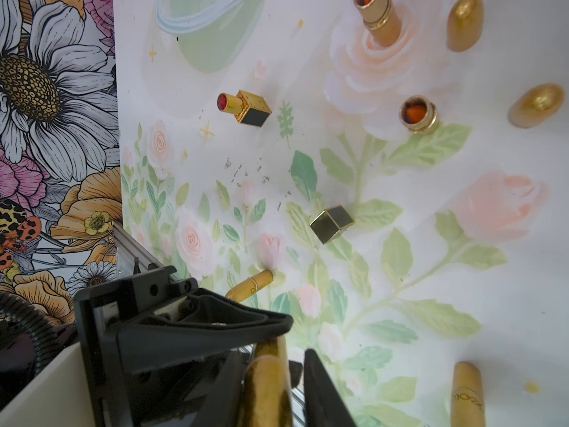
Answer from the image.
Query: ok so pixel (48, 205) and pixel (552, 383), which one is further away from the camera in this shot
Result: pixel (48, 205)
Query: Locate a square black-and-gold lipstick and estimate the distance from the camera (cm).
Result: (243, 107), 26.0 cm
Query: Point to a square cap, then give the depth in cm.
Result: (332, 223), 21.9 cm
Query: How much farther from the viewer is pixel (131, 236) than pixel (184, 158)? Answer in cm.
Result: approximately 17.6 cm
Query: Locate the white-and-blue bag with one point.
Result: not visible
